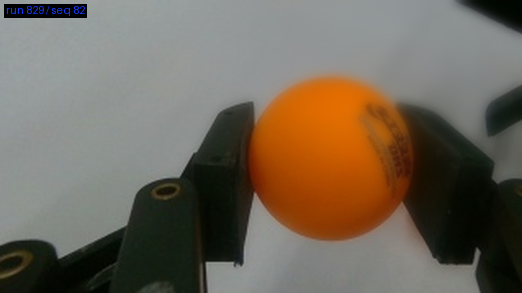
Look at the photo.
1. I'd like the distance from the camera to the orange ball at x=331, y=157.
Roughly 8.0 centimeters.
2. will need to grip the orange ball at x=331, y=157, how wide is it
Roughly 4.0 centimeters.
